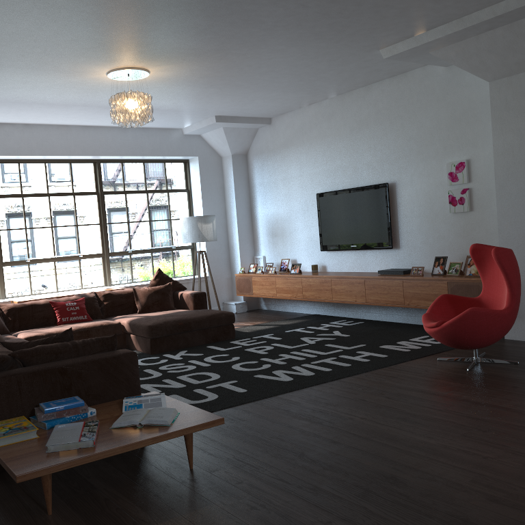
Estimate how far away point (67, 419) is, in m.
3.50
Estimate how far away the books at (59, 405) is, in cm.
351.4
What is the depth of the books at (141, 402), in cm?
372.8
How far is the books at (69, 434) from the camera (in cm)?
314.2
